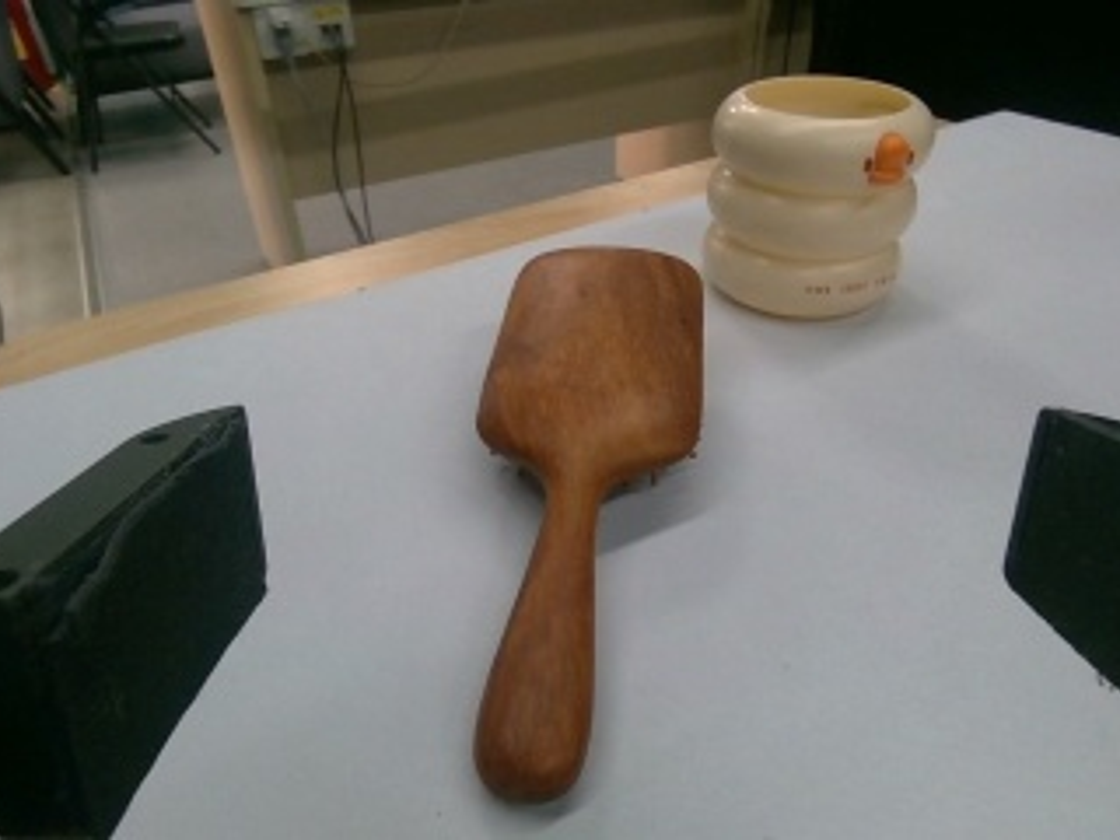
Jaw opening for the cup at (824, 138) in mm?
Answer:
98
need distance the brush handle at (540, 680) to the cup at (824, 138)
Answer in mm.
Answer:
265
At what distance from the camera does the brush handle at (540, 680) appear in mm?
Answer:
203
